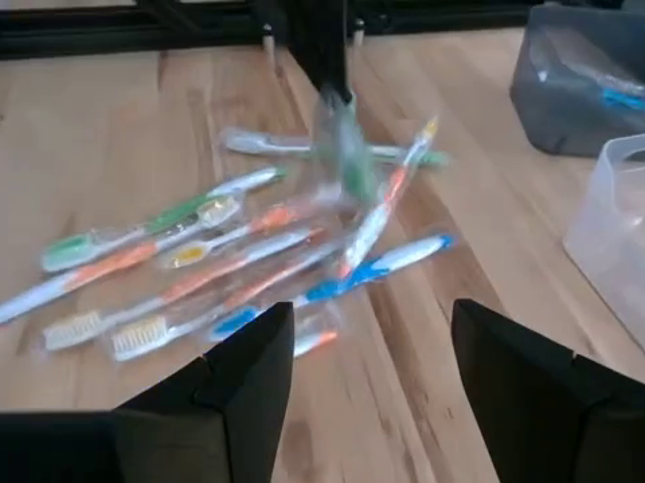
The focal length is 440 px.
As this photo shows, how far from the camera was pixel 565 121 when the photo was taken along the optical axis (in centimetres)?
37.6

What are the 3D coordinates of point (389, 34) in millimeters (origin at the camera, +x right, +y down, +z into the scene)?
(83, -258, 533)

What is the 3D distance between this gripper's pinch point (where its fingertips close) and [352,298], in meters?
0.180

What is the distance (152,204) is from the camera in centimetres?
33.5

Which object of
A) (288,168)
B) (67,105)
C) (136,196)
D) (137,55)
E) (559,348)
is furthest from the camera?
(137,55)

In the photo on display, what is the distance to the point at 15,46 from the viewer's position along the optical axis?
453 mm

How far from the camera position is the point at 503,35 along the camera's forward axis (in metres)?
0.551

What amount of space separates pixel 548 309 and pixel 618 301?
47 millimetres

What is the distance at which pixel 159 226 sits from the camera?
0.320 meters

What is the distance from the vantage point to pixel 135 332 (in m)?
0.263

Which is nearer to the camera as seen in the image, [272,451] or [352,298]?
[272,451]

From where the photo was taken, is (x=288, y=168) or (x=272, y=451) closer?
(x=272, y=451)

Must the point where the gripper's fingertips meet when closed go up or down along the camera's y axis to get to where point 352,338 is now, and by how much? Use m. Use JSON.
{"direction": "down", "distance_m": 0.042}

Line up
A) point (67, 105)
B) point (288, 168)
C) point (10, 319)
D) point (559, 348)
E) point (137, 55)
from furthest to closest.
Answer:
point (137, 55), point (67, 105), point (288, 168), point (10, 319), point (559, 348)

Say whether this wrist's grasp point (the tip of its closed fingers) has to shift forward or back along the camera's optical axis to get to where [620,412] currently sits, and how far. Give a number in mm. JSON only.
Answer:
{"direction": "back", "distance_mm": 55}

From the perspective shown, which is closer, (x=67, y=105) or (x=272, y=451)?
(x=272, y=451)

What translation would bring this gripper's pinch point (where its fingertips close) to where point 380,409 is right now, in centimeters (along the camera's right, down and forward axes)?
(1.8, 7.6, 13.2)

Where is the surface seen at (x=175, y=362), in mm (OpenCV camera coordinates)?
(-85, 71, 254)

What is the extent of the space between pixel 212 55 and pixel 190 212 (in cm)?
24.2

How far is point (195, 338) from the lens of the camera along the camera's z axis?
264mm

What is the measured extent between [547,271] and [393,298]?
11.9 centimetres

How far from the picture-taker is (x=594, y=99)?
0.369 meters

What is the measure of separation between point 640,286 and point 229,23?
18.34 inches

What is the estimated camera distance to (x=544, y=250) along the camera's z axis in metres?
0.320

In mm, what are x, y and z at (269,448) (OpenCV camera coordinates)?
(-10, 39, 82)

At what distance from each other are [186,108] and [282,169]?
0.420ft

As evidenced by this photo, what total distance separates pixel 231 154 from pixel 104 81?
0.586 ft
